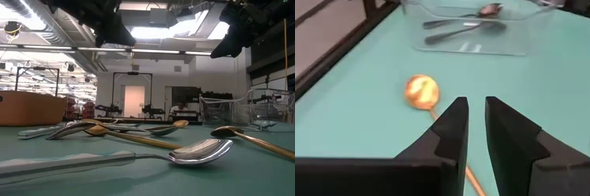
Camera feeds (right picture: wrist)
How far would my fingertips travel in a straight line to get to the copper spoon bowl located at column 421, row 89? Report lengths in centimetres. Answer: 27.5
